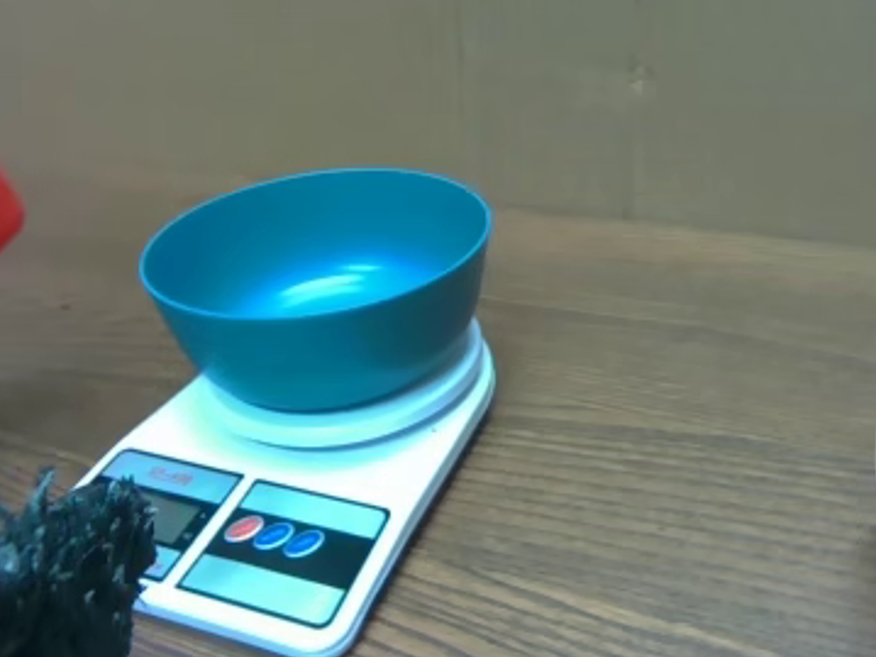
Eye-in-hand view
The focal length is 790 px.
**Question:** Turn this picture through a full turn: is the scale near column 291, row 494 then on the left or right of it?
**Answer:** Left.

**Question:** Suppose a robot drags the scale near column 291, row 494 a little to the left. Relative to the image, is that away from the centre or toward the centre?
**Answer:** Away from the centre.

